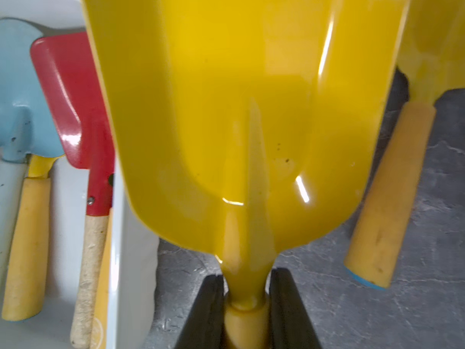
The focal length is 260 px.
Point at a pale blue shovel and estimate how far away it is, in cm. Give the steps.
Position in the image: (2, 115)
Edge pixels: (8, 257), (11, 19)
Size in pixels = sqrt((11 - 8)^2 + (257 - 19)^2) = 238 px
Real size: about 16.1 cm
Depth = focal length * real size / size in pixels = 260 * 16.1 / 238 = 17.6 cm
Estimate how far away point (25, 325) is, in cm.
20.4
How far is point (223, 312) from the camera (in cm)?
7.9
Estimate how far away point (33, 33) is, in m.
0.172
